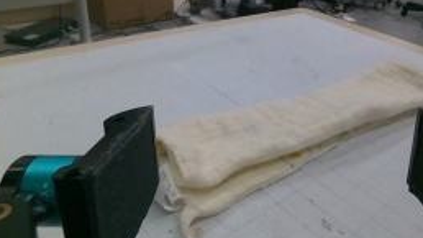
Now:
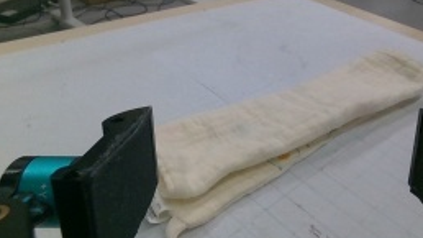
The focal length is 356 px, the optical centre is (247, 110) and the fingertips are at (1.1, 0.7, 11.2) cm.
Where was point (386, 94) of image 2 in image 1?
[396, 101]
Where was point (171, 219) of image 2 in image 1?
[185, 207]
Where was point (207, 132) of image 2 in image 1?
[221, 130]
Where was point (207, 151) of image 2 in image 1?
[221, 147]
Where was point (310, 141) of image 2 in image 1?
[322, 142]
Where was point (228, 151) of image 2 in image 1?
[242, 147]
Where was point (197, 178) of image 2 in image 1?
[211, 170]
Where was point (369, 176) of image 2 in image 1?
[380, 176]
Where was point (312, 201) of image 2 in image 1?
[324, 197]
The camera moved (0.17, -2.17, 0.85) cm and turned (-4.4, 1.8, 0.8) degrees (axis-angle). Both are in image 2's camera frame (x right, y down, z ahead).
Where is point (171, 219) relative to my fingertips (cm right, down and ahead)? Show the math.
Same point in image 1: (185, 207)
Lens distortion: small
With the camera's turn undone = (185, 207) rotated by (4.4, -1.8, -0.8) degrees = (176, 180)
Parallax in y = 180 − 219 = -39 px
Pixels from centre = 180 − 110 = 70 px
Depth = (focal length × move down − pixels from centre × move ahead) ÷ parallax = (356 × (-2.17) − 70 × 0.85) ÷ (-39) = (-772.52 − 59.5) ÷ (-39) = -832.02 ÷ (-39) = 21.3 cm
Right of the camera = (x − centre x) × depth ÷ focal length = (171 − 247) × 21.3 ÷ 356 = -4.5 cm
Down from the camera = (y − centre y) × depth ÷ focal length = (219 − 110) × 21.3 ÷ 356 = 6.5 cm
From the fingertips = (right, down, depth) − fingertips = (-4.5, 6.5, 21.3) − (1.1, 0.7, 11.2) = (-5.6, 5.8, 10.1) cm
Between the fingers? no
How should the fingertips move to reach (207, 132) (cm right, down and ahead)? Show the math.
Same point in image 1: (221, 130)
Lens distortion: small
With the camera's turn undone = (221, 130) rotated by (4.4, -1.8, -0.8) degrees = (210, 103)
Parallax in y = 103 − 132 = -29 px
Pixels from centre = 103 − 110 = -7 px
Depth = (focal length × move down − pixels from centre × move ahead) ÷ parallax = (356 × (-2.17) − (-7) × 0.85) ÷ (-29) = (-772.52 − (-5.95)) ÷ (-29) = -766.57 ÷ (-29) = 26.4 cm
Right of the camera = (x − centre x) × depth ÷ focal length = (207 − 247) × 26.4 ÷ 356 = -3.0 cm
Down from the camera = (y − centre y) × depth ÷ focal length = (132 − 110) × 26.4 ÷ 356 = 1.6 cm
From the fingertips = (right, down, depth) − fingertips = (-3.0, 1.6, 26.4) − (1.1, 0.7, 11.2) = (-4.1, 0.9, 15.2) cm
Between the fingers? no
